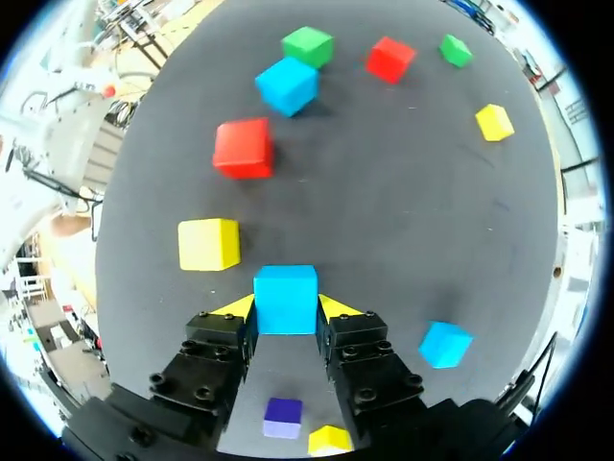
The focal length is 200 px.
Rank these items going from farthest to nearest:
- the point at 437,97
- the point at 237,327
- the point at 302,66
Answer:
the point at 437,97
the point at 302,66
the point at 237,327

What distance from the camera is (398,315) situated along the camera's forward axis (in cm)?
12.6

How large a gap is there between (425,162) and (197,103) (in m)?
0.203

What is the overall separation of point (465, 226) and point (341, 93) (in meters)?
0.150

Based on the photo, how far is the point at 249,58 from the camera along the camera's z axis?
14.6 centimetres

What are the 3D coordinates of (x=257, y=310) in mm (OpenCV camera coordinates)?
(-18, 42, 91)

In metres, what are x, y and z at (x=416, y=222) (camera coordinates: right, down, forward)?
(0.089, -0.001, 0.128)

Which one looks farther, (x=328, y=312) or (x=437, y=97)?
(x=437, y=97)

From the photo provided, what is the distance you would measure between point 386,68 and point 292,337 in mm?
232

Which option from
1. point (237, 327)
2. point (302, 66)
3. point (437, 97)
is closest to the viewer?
point (237, 327)

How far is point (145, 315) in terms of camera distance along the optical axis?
0.145m

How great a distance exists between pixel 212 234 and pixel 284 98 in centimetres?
9.7

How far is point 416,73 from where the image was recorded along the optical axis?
13.1 centimetres

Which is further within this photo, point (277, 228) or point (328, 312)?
point (277, 228)

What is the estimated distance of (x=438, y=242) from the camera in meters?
0.126

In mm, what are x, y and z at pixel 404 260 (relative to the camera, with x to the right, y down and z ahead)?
(78, 26, 128)

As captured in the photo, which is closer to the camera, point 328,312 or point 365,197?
point 328,312

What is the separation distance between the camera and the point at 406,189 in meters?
0.130

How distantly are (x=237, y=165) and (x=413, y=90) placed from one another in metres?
0.167

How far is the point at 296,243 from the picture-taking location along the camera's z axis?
0.442 ft

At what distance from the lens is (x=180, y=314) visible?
0.462 feet

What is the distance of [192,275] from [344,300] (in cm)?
11.5

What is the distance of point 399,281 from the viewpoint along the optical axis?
12.7 centimetres
